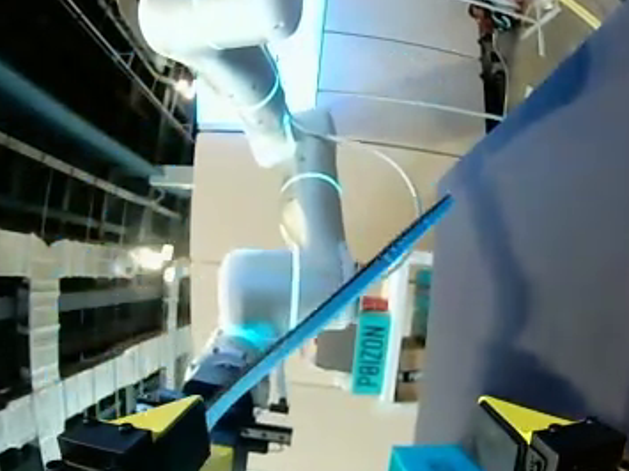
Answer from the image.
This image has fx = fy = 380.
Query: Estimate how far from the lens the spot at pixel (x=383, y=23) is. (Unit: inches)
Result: approximately 89.2 inches
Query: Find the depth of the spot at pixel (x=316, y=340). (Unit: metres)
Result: approximately 1.838 metres
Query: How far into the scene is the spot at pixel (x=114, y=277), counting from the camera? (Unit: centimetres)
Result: approximately 570.3 centimetres
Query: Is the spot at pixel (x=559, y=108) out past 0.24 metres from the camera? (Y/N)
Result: Y
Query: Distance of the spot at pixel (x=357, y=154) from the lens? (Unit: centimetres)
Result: approximately 218.4 centimetres
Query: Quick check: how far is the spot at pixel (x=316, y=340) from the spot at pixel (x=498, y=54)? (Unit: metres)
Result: approximately 2.228 metres
